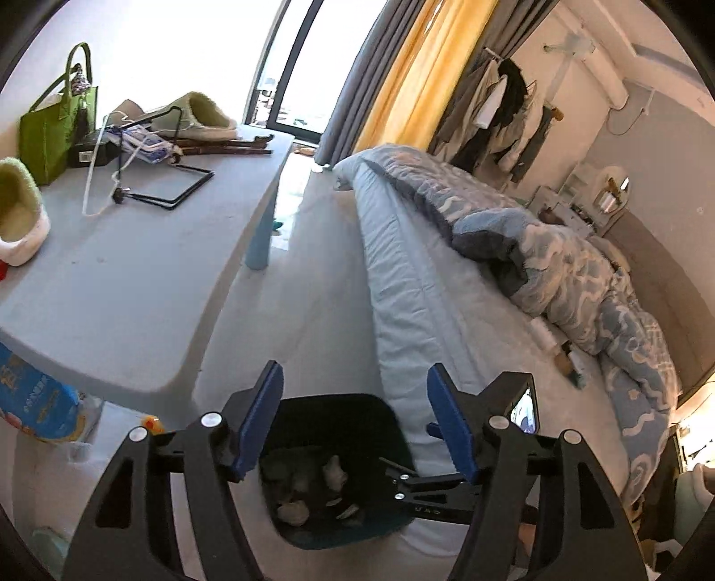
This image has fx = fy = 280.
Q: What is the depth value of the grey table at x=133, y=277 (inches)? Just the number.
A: 7.7
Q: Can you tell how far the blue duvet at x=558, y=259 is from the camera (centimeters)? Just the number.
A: 38.5
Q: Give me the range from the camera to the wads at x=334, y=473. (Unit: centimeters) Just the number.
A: 49.8
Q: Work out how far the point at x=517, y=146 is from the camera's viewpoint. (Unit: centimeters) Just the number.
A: 157.8
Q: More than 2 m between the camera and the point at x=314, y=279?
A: no
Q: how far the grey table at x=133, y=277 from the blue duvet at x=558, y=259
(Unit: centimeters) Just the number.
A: 60.0
